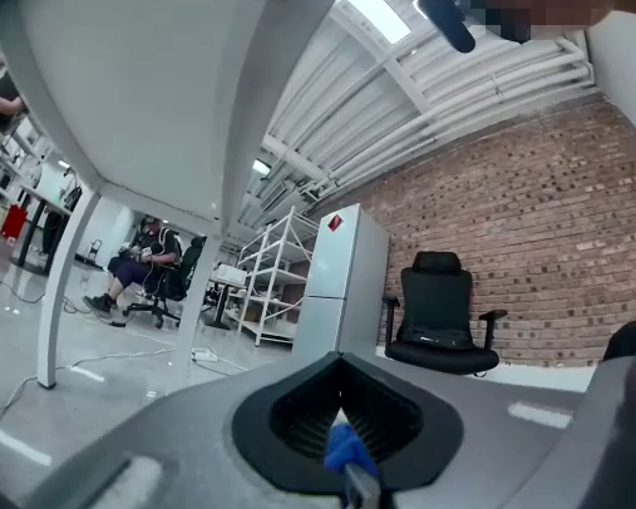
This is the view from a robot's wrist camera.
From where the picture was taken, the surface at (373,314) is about 5.0ft away.
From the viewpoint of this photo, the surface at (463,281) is 3.6ft away.
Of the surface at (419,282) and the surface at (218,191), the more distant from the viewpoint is the surface at (419,282).
